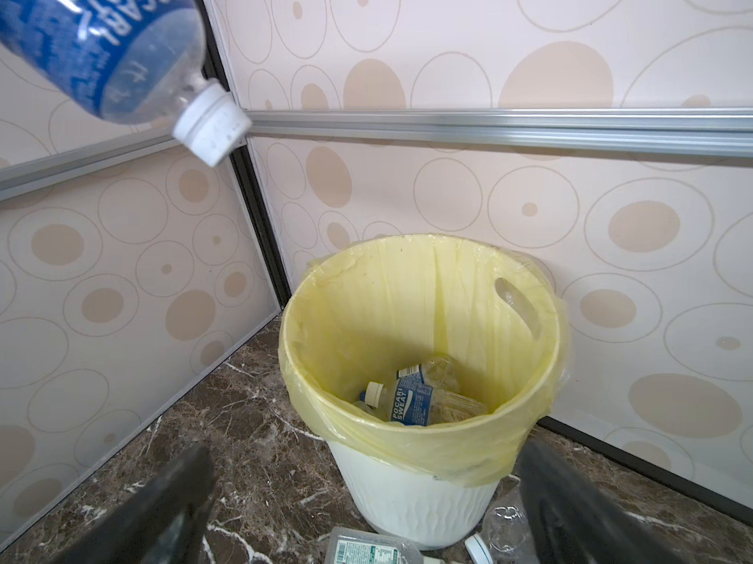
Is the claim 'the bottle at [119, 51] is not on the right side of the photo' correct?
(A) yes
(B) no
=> A
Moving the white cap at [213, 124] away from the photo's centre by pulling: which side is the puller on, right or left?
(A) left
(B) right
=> A
